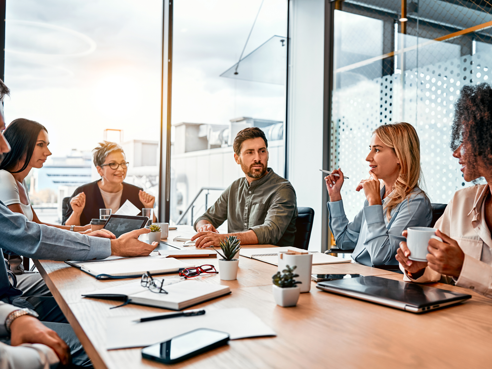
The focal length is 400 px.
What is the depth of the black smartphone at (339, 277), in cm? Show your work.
Edges: (311, 278), (361, 276)
True size across the line of sight ≈ 15.9 cm
Size in pixels = √((361 − 311)² + (278 − 276)²) = 50 px
Distance from the camera = focal length × true size / size in pixels = 400 × 15.9 / 50 = 127.2 cm
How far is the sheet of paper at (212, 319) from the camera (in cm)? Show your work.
Edges: (106, 335), (264, 322)
True size across the line of sight ≈ 32.1 cm
Size in pixels = √((264 − 106)² + (335 − 322)²) = 159 px
Distance from the camera = focal length × true size / size in pixels = 400 × 32.1 / 159 = 80.8 cm
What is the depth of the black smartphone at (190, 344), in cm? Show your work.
Edges: (147, 358), (222, 331)
True size across the line of sight ≈ 13.9 cm
Size in pixels = √((222 − 147)² + (358 − 331)²) = 80 px
Distance from the camera = focal length × true size / size in pixels = 400 × 13.9 / 80 = 69.5 cm
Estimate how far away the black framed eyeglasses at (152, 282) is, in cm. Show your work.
Edges: (141, 280), (167, 292)
True size across the line of sight ≈ 8.0 cm
Size in pixels = √((167 − 141)² + (292 − 280)²) = 29 px
Distance from the camera = focal length × true size / size in pixels = 400 × 8.0 / 29 = 110.3 cm
